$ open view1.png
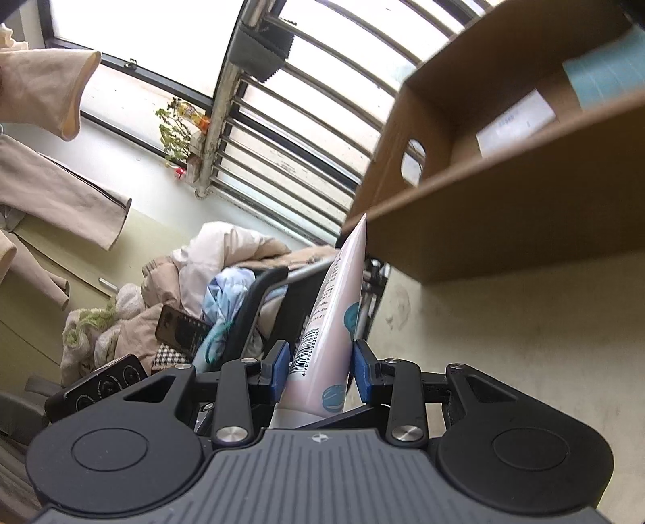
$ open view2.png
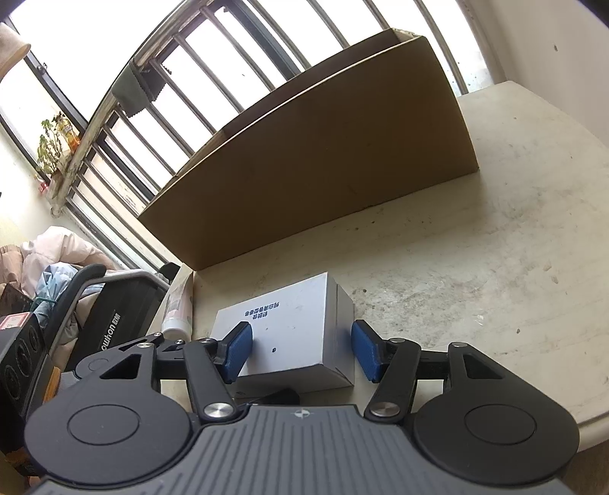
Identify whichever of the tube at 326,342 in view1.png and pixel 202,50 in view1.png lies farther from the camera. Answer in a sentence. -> Between the tube at 326,342 in view1.png and pixel 202,50 in view1.png, the greater distance from the camera belongs to pixel 202,50 in view1.png.
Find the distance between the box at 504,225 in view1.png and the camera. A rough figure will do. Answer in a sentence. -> Seen from the camera, the box at 504,225 in view1.png lies at a depth of 167 mm.
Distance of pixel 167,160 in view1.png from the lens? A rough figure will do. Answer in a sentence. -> The distance from the camera to pixel 167,160 in view1.png comes out to 1379 mm.
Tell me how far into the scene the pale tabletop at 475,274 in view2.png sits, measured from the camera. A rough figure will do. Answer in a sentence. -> The camera is separated from the pale tabletop at 475,274 in view2.png by 138 mm.
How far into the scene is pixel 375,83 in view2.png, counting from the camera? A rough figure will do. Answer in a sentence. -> By my estimate, pixel 375,83 in view2.png is 158 mm from the camera.
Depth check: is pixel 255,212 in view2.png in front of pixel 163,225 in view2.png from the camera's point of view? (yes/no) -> Yes.
